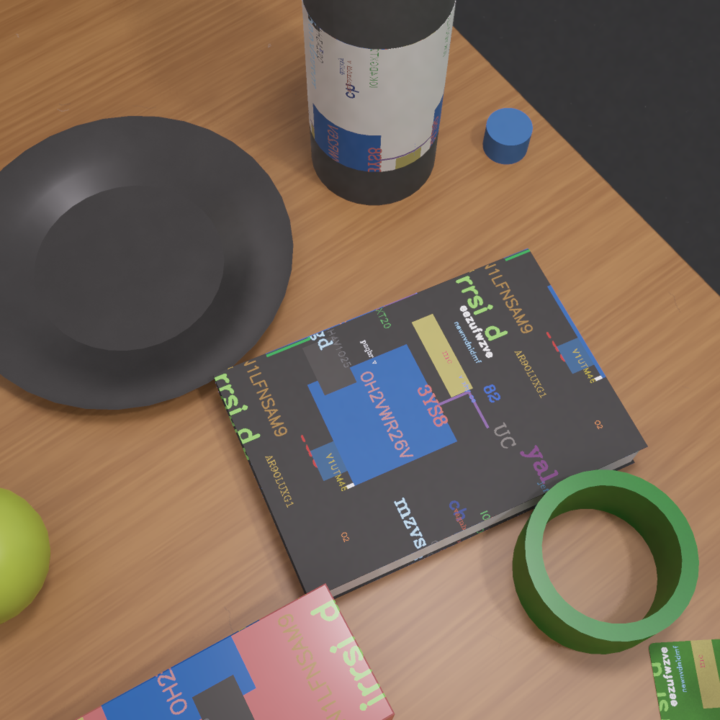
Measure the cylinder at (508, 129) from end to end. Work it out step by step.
Real size ≈ 3.8 cm
Edge pixels: (500, 162), (513, 109)
Size in pixels = √((513 − 500)² + (162 − 109)²) = 55 px
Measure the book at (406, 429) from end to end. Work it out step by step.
Real size ≈ 21.7 cm
Edge pixels: (261, 492), (590, 351)
Size in pixels = √((590 − 261)² + (492 − 351)²) = 358 px
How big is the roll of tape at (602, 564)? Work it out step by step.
Real size ≈ 10.3 cm
Edge pixels: (539, 628), (669, 498)
Size in pixels = √((669 − 539)² + (628 − 498)²) = 184 px
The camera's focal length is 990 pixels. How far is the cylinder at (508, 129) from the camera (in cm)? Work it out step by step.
Depth = focal length × real size ÷ size in pixels = 990 × 3.8 ÷ 55 = 68.4 cm
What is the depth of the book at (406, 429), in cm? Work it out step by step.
Depth = focal length × real size ÷ size in pixels = 990 × 21.7 ÷ 358 = 60.0 cm
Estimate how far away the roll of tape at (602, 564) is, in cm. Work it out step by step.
Depth = focal length × real size ÷ size in pixels = 990 × 10.3 ÷ 184 = 55.4 cm
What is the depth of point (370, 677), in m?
0.493
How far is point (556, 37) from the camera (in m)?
1.918
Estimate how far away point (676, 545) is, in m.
0.547
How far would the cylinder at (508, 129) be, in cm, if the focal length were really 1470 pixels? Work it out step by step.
Depth = focal length × real size ÷ size in pixels = 1470 × 3.8 ÷ 55 = 101.6 cm
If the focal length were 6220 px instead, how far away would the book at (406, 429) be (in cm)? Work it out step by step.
Depth = focal length × real size ÷ size in pixels = 6220 × 21.7 ÷ 358 = 377.0 cm
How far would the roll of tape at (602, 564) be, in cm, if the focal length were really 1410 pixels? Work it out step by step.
Depth = focal length × real size ÷ size in pixels = 1410 × 10.3 ÷ 184 = 78.9 cm
